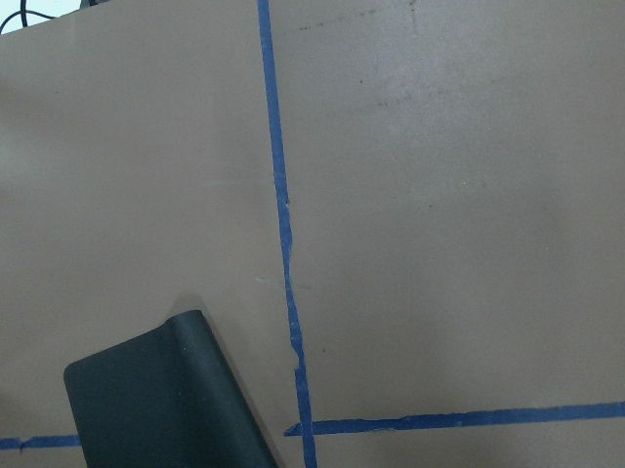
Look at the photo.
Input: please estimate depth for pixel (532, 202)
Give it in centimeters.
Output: 32.9 cm
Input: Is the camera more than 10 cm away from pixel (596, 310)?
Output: yes
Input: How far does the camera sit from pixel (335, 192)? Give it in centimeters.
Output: 36.4 cm
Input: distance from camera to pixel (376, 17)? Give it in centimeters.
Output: 37.1 cm
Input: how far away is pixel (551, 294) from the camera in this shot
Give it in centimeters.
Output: 32.0 cm
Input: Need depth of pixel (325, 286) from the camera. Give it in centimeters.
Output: 35.8 cm
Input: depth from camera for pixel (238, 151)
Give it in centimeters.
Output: 38.7 cm
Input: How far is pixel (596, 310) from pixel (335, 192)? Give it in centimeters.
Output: 20.5 cm
